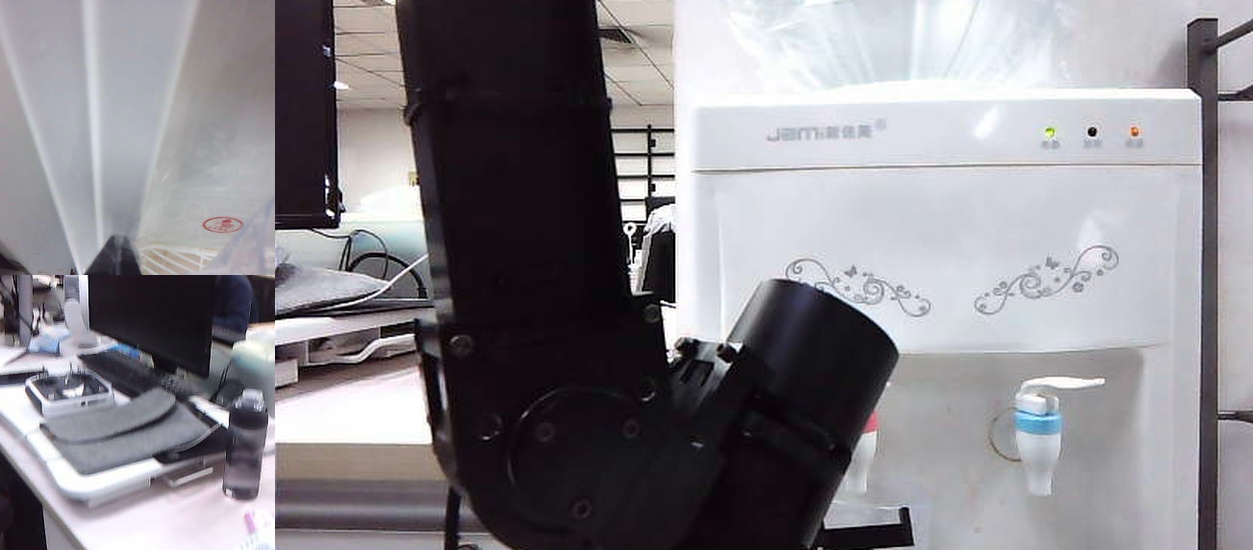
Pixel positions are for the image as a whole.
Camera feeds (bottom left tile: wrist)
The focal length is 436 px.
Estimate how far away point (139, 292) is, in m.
1.11
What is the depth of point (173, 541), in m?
0.70
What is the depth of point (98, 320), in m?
1.31
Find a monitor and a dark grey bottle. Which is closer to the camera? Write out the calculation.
Monitor: at (155, 289), depth ≈ 106.2 cm
Dark grey bottle: at (245, 445), depth ≈ 77.4 cm
Comparison: 77.4 < 106.2
Closer to the camera: dark grey bottle
